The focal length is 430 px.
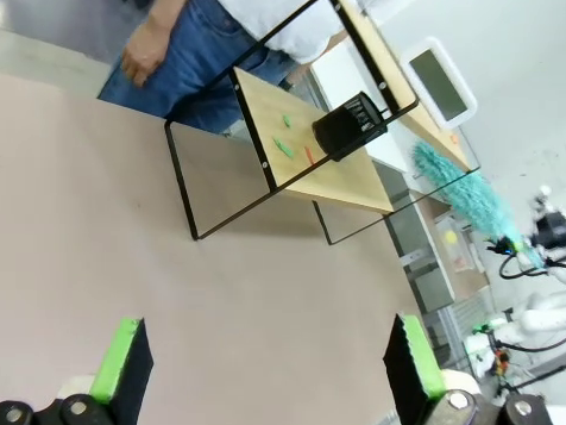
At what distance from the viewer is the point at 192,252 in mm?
594

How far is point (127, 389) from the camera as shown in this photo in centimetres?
10.6

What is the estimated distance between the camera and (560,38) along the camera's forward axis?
2.88 m

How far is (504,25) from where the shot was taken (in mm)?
2544

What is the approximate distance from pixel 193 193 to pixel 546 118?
11.650 feet

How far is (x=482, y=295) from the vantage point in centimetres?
277.1

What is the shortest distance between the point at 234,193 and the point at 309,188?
7.40 inches

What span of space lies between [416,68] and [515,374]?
2.40 m

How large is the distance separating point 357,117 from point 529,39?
3038mm

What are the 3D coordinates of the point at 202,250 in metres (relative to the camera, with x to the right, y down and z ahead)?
(-0.115, 0.055, 0.614)

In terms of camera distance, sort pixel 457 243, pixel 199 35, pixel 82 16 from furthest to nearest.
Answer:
pixel 457 243 > pixel 82 16 > pixel 199 35

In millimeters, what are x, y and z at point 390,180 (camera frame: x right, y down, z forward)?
(559, -163, 2185)

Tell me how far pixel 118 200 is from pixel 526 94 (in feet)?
12.34

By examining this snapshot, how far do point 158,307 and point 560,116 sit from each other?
3719 millimetres

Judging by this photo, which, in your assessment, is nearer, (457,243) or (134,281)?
(134,281)

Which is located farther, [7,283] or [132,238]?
[132,238]

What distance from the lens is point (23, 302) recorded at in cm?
36.9

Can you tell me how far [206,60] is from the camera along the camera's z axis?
76.2 centimetres

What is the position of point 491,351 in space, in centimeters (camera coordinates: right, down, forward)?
(105.1, 69.1, 190.8)

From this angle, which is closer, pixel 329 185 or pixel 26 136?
pixel 26 136

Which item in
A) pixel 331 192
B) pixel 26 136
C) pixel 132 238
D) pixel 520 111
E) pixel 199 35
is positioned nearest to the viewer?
pixel 26 136

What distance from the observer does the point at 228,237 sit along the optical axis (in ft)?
2.21

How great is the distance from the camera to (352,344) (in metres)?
0.82
